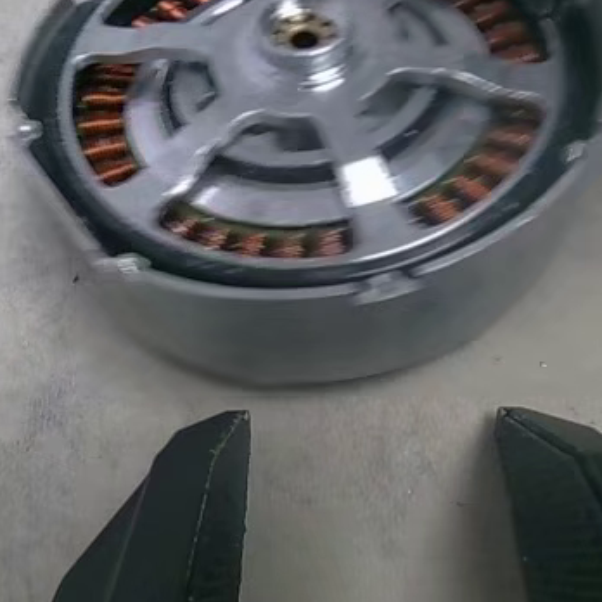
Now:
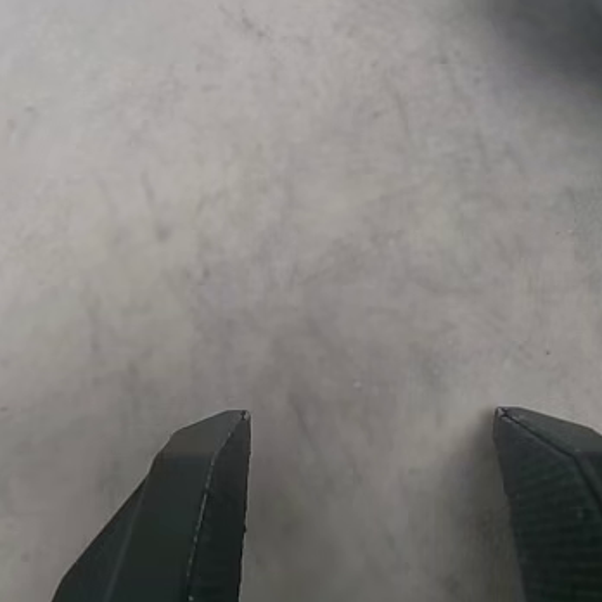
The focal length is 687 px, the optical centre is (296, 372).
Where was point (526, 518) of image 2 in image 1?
on the gripper
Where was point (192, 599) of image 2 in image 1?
on the gripper
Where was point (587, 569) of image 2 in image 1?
on the gripper
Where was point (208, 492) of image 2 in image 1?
on the gripper
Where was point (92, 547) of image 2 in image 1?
on the gripper
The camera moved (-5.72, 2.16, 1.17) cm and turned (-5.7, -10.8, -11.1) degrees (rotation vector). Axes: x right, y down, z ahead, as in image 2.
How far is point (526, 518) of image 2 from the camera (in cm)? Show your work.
In image 1: it moves with the camera, so can't triangulate
Depth ≈ 9.1 cm
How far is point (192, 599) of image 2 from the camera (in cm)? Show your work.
In image 1: it moves with the camera, so can't triangulate
Depth ≈ 6.5 cm
